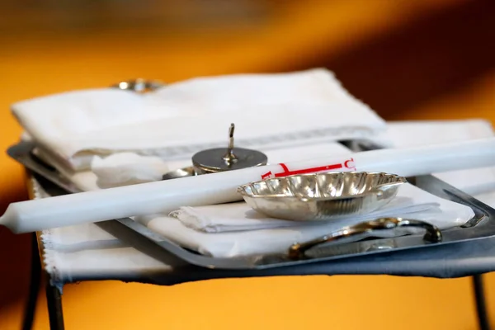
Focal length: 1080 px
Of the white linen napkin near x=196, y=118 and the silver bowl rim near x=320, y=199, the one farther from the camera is the white linen napkin.
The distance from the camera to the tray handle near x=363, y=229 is 0.705 m.
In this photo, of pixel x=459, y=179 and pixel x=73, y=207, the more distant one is pixel x=459, y=179.
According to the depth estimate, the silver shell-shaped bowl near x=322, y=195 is 0.770 m from the camera.
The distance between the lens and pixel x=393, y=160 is 0.838 m.
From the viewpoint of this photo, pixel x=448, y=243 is 0.734 m away.
